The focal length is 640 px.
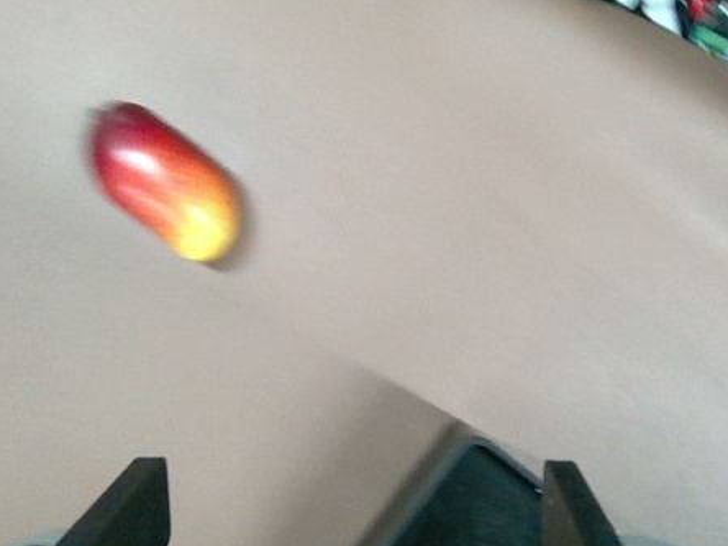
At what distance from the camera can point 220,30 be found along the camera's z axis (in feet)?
1.522

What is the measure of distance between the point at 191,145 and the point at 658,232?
1.087 ft

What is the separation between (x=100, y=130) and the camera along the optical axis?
41.8cm

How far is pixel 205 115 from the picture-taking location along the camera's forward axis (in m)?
0.463

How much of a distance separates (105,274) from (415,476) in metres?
0.263

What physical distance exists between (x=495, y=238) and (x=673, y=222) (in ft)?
0.420

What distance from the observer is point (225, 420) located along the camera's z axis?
456mm

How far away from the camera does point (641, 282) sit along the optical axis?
0.443 meters

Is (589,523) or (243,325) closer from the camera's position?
(589,523)

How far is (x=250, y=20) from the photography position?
1.519 ft

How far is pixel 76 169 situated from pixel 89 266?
0.233 ft

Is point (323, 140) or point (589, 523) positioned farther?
point (323, 140)

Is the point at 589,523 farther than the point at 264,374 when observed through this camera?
No

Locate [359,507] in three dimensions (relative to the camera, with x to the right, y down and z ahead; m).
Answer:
(-0.002, 0.164, 0.449)

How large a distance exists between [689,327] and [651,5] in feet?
0.763

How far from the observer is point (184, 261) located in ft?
1.512

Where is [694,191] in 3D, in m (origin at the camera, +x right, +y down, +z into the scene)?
(0.238, -0.059, 0.442)

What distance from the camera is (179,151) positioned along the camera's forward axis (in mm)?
417

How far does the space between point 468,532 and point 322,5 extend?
1.281 feet

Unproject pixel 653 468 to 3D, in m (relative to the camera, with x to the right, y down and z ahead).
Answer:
(0.204, 0.137, 0.439)

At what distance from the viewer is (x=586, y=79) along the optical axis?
17.66 inches
